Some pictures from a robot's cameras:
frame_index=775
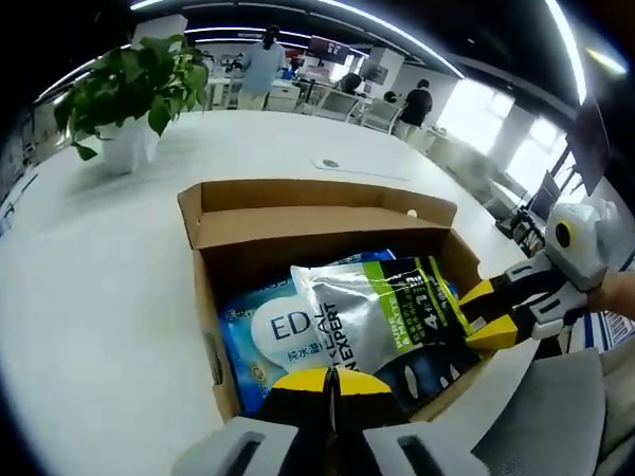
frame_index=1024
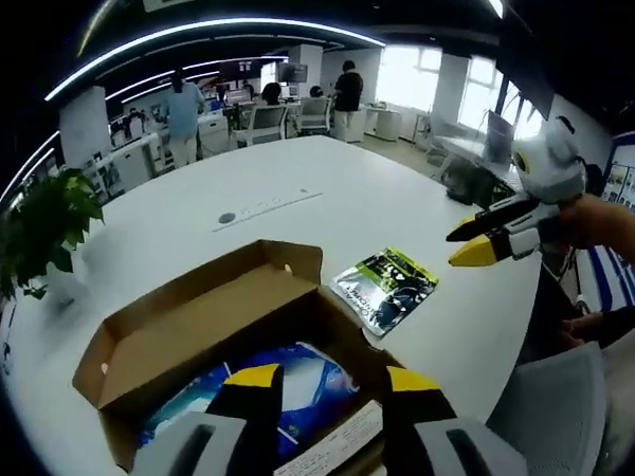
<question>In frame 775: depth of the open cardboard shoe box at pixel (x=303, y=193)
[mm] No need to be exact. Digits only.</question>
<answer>323</answer>
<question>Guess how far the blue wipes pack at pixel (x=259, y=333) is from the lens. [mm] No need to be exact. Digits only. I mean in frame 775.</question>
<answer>159</answer>
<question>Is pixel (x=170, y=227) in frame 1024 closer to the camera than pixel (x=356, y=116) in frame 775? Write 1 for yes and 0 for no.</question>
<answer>1</answer>
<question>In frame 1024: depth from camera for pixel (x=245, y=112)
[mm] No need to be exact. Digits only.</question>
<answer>2653</answer>
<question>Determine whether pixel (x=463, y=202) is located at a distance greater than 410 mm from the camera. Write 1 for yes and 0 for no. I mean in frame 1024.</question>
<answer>1</answer>
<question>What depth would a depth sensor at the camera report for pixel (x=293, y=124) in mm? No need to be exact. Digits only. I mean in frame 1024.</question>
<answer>2990</answer>
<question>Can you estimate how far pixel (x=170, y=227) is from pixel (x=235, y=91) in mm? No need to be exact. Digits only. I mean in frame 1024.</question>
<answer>2983</answer>
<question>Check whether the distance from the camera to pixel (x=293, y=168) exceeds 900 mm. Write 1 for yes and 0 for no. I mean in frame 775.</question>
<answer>0</answer>
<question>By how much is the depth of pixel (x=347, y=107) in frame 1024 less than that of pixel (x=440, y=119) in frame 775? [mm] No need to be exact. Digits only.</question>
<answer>1158</answer>
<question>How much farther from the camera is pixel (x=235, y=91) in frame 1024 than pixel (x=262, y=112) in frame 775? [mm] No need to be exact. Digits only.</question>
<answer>1646</answer>
